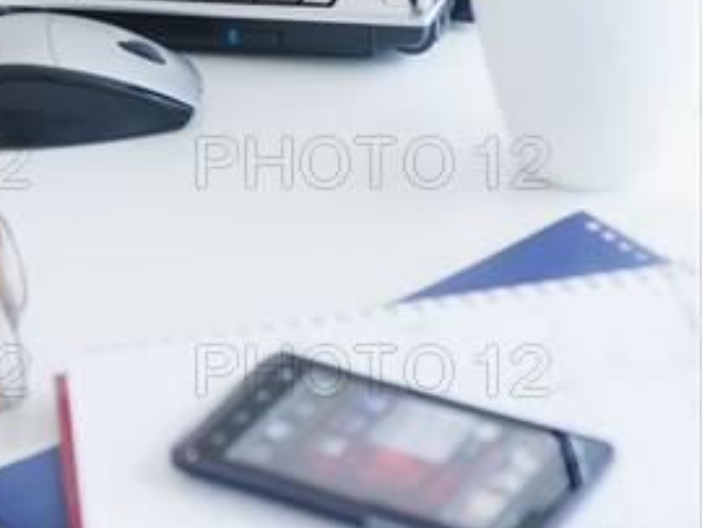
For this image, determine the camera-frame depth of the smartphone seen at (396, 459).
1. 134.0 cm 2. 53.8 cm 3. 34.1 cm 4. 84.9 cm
4. 84.9 cm
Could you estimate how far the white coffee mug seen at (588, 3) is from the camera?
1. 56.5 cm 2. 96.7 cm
2. 96.7 cm
